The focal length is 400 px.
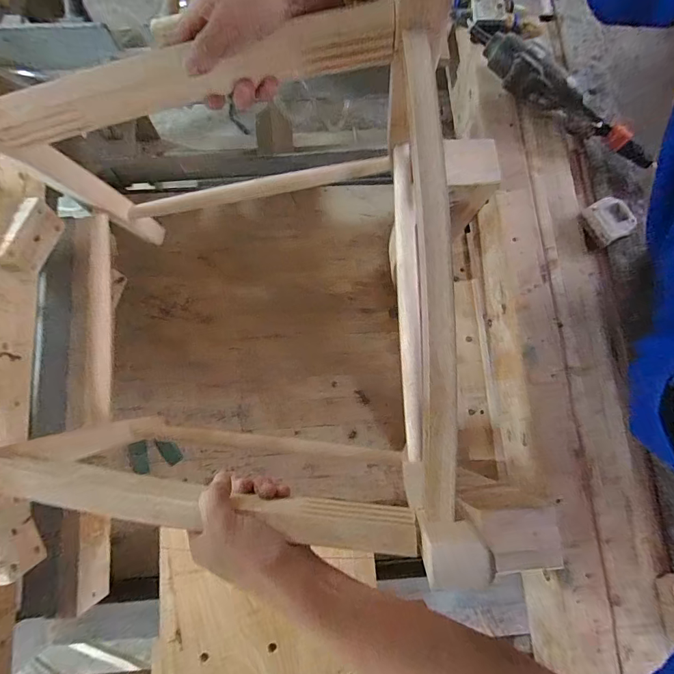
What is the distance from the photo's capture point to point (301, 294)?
3.062 ft

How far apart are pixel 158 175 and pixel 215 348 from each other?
0.447 metres

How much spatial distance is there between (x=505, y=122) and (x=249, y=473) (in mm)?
765

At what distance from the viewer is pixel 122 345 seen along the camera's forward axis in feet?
2.995

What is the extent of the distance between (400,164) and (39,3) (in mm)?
753

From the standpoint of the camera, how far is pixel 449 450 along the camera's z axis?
0.997 feet

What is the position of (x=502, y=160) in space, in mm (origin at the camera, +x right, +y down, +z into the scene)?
(214, -229, 517)

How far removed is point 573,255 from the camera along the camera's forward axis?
1.606 ft

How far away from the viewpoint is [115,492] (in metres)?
0.330

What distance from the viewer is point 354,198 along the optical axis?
0.965 metres

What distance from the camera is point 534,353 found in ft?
1.530

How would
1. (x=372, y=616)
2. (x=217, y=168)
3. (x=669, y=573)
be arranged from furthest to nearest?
(x=217, y=168) > (x=669, y=573) > (x=372, y=616)

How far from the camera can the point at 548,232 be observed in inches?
19.56

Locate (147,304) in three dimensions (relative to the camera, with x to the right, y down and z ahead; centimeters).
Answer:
(-43.4, -7.4, 91.3)

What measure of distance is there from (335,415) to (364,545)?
577mm

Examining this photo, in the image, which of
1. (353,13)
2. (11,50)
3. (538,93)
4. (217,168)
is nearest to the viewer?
(353,13)

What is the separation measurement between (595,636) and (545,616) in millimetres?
50

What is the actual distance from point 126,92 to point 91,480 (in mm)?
342

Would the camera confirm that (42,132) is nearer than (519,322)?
Yes

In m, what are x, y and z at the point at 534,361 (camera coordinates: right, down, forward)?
(0.229, 0.029, 0.464)

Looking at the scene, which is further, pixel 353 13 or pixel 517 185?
pixel 517 185

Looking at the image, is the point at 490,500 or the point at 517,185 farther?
the point at 517,185

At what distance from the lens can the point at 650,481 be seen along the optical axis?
451 mm
